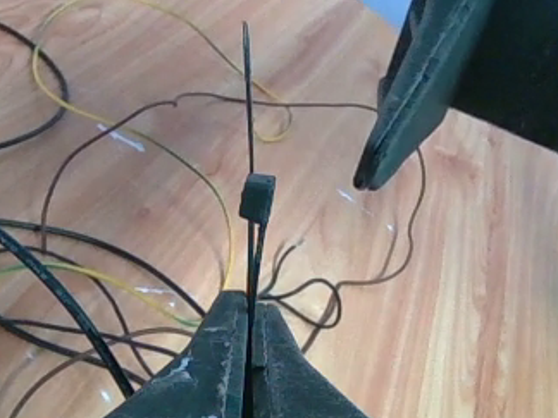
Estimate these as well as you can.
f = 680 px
* **estimated 3D distance, the spot at x=436, y=391 to the spot at x=131, y=362:** 163 mm.
* **the spot at x=150, y=350 distance from viewpoint:** 261 mm.
* **the spot at x=407, y=210 camera range:** 438 mm.
* **nearer to lens (the spot at x=538, y=35 / the spot at x=458, y=152):** The spot at x=538, y=35.
* **depth of the spot at x=436, y=391:** 338 mm.
* **the spot at x=131, y=362 depth value:** 252 mm.
